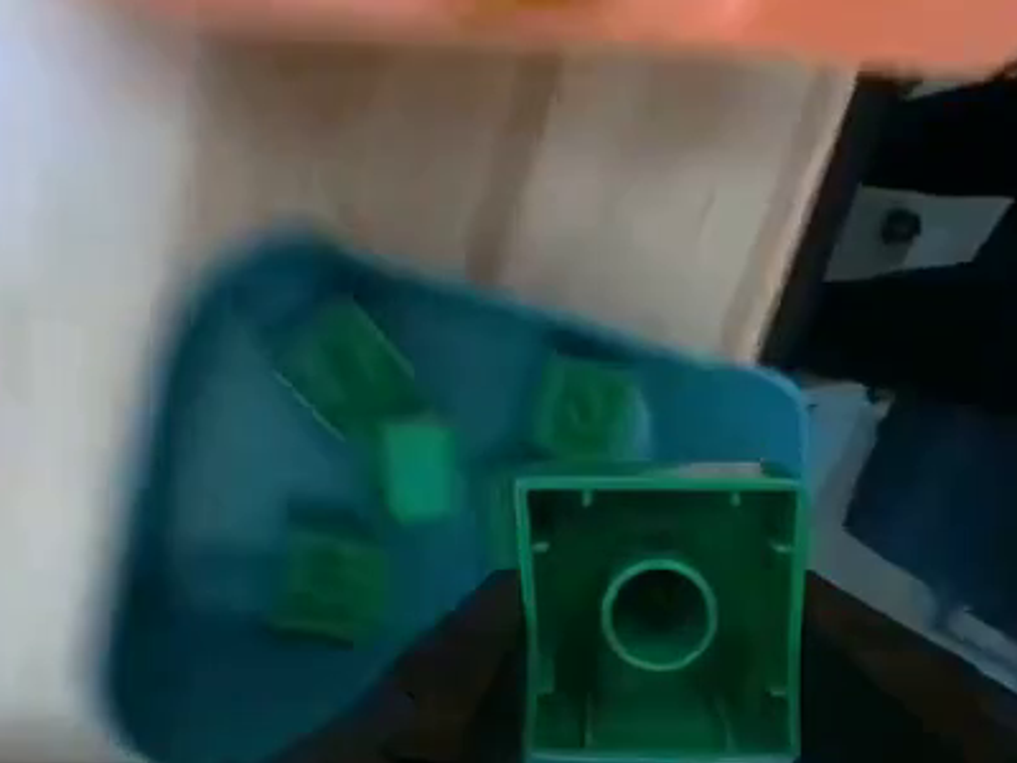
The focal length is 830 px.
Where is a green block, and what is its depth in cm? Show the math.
Location: (334, 601)
Edge pixels: (322, 636), (340, 533)
Size in pixels = sqrt((340 - 322)**2 + (636 - 533)**2) = 105 px
Actual size ~ 3.8 cm
Distance from the camera = focal length * actual size / size in pixels = 830 * 3.8 / 105 = 30.0 cm
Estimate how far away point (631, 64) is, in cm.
29.7
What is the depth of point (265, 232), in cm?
26.0
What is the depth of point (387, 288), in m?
0.284
